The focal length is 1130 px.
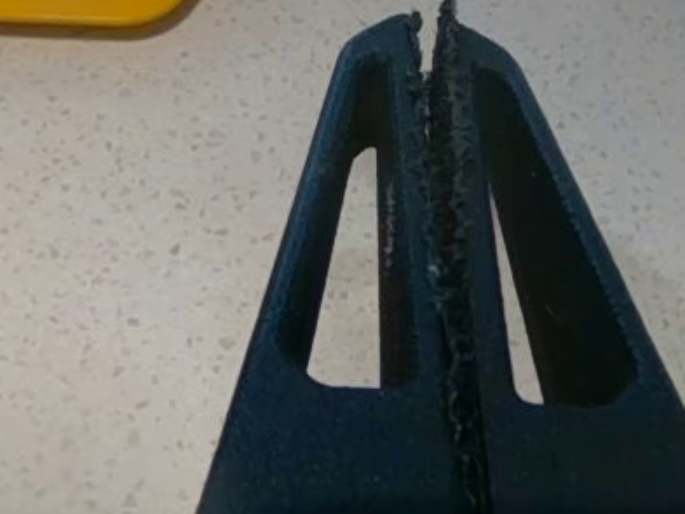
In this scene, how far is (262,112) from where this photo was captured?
0.41 metres

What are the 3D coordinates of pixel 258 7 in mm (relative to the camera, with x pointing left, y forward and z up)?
(34, 442, 101)

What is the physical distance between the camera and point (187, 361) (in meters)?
0.36

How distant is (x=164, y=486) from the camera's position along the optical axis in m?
0.34

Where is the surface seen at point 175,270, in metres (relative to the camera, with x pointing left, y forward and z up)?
(0.056, 0.378, -0.004)

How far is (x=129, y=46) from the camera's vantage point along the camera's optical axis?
1.396ft

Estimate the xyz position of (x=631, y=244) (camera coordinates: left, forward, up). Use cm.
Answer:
(-10.2, 40.2, 0.5)

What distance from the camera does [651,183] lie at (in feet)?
1.37

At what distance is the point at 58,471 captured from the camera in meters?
0.34

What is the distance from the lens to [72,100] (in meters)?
0.41

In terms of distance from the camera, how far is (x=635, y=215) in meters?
0.41

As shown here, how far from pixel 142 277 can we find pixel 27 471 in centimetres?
7.2

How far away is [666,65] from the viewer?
0.45 meters
